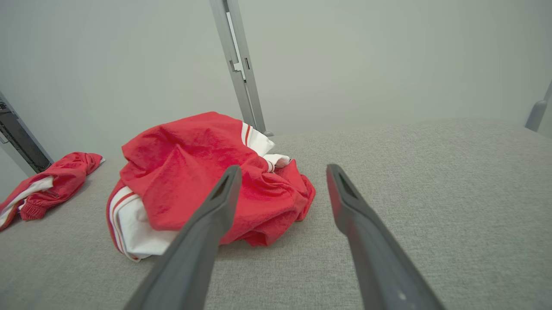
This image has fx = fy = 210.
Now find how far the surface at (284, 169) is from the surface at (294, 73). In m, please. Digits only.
0.497
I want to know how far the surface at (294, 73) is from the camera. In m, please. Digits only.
0.684
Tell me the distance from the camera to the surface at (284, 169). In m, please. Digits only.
0.276
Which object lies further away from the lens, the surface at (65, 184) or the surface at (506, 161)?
surface at (65, 184)
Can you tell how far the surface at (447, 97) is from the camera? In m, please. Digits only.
0.674
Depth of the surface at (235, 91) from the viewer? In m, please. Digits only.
0.736
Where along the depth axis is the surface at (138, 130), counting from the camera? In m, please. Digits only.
0.849
